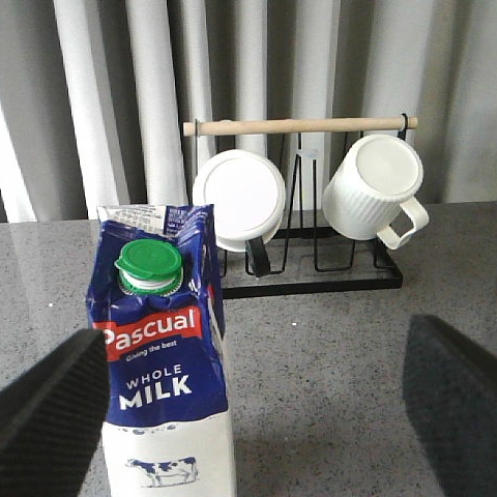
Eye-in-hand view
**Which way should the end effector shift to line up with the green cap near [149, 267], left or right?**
Left.

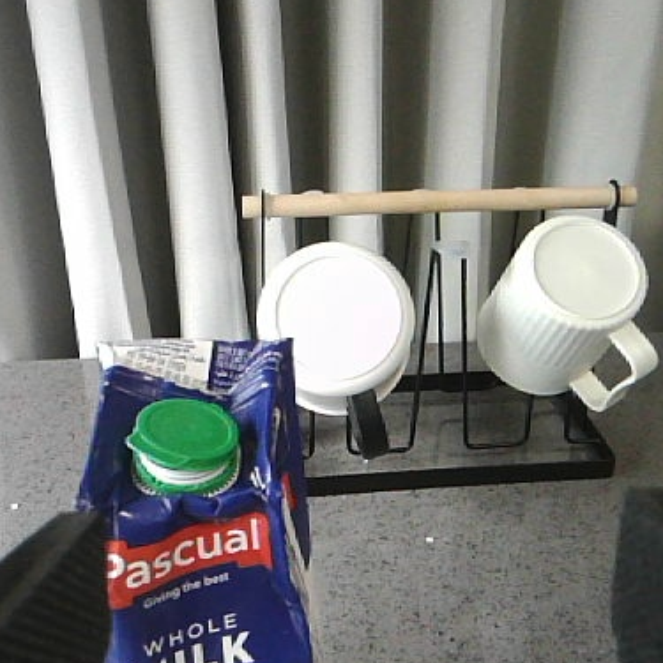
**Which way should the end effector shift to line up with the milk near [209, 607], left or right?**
Left.

